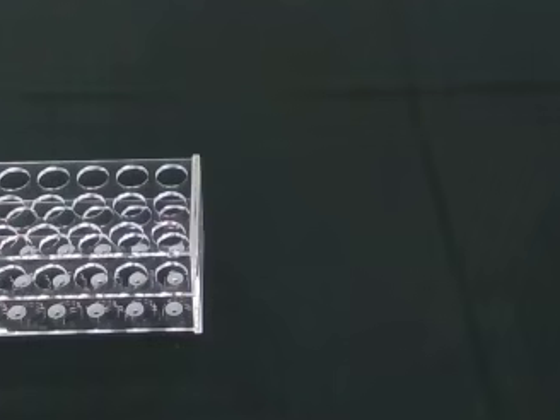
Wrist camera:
z offset point 72,149 from point 268,347 ... 120 mm
direct distance point 424,248–point 267,390 ... 153 mm
which nearer point 161,81 vs point 424,248 ... point 424,248
point 72,149 / point 268,347 distance ... 226 mm
d(point 161,81, point 526,229) ... 301 mm
point 526,229 depth (from camera) ... 707 mm
viewer distance to point 202,299 ... 644 mm
point 267,390 depth ... 611 mm
